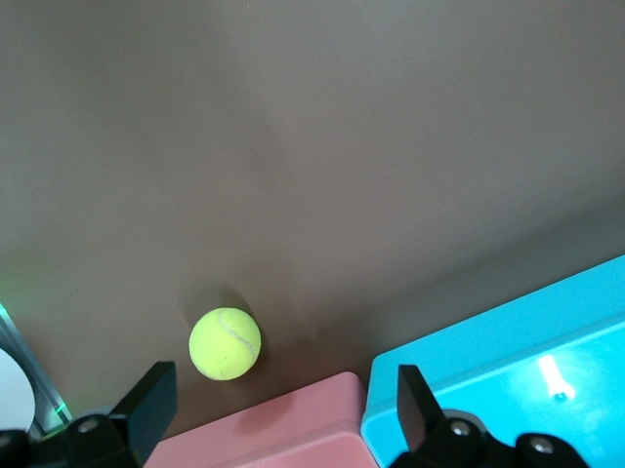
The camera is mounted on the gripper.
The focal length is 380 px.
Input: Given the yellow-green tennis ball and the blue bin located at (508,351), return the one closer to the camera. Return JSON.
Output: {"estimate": "blue bin"}
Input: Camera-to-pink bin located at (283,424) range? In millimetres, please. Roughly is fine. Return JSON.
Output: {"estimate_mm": 336}
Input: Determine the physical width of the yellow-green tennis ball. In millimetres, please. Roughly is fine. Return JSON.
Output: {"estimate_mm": 68}
